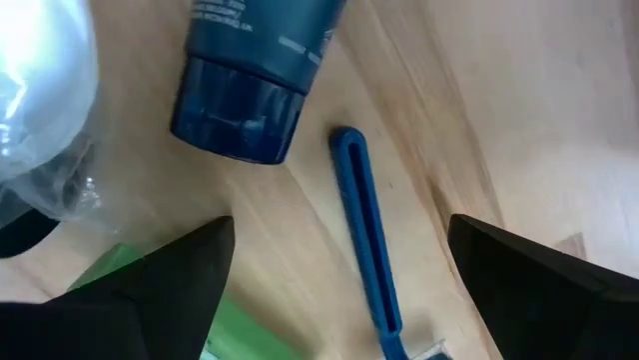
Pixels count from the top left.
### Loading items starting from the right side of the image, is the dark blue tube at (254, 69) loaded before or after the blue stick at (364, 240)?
after

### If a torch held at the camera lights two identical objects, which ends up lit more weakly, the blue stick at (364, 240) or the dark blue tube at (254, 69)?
the blue stick

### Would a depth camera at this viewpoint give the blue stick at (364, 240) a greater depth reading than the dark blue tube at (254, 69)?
yes

